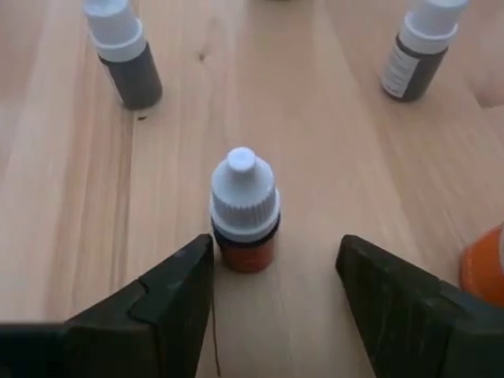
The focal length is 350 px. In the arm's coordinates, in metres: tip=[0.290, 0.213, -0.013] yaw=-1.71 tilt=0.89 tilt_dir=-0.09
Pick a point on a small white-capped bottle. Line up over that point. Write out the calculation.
Small white-capped bottle: pixel (244, 216)
Going straight down, the gripper lands at: (284, 251)
Offset right in the picture ≈ -0.010 m
Offset up in the picture ≈ -0.004 m
Picture right, in the arm's axes = (cos(yaw), sin(yaw)) = (cos(-1.71), sin(-1.71)) = (-0.139, -0.990)
Picture up, in the arm's axes = (-sin(yaw), cos(yaw)) = (0.990, -0.139)
Move = offset right × picture right + offset up × picture up = -0.010 × (-0.139, -0.990) + (-0.004) × (0.990, -0.139) = (-0.003, 0.010) m
New position = tip + move = (0.290, 0.213) + (-0.003, 0.010) = (0.287, 0.223) m
Length of the move = √((-0.003)² + 0.010²) = 0.010 m
Lined up to begin with (within 0.02 m)? 0.010 < 0.02, so yes
